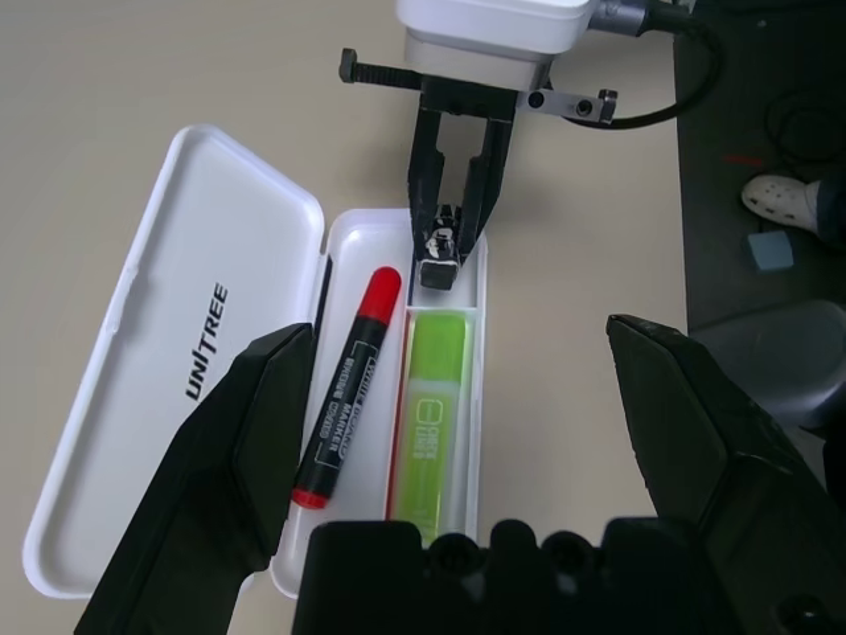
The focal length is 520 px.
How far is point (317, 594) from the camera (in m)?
0.059
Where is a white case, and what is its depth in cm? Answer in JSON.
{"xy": [228, 224], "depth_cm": 24.6}
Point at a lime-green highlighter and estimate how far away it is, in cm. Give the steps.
Location: (432, 386)
Edges: (402, 424), (455, 430)
Apparent size = sqrt((455 - 402)^2 + (430 - 424)^2) = 53 px
Real size: about 2.4 cm
Distance from the camera = focal length * real size / apparent size = 520 * 2.4 / 53 = 23.5 cm
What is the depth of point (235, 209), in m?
0.251
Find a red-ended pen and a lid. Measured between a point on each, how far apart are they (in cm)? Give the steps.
Red-ended pen: at (336, 423), depth: about 24.0 cm
Lid: at (439, 331), depth: about 26.1 cm
Difference across the image: about 6.4 cm
Depth difference = 26.1 - 24.0 = 2.1 cm
Distance = sqrt(difference across the image^2 + depth difference^2) = sqrt(6.4^2 + 2.1^2) = 6.7 cm
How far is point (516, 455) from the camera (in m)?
0.240
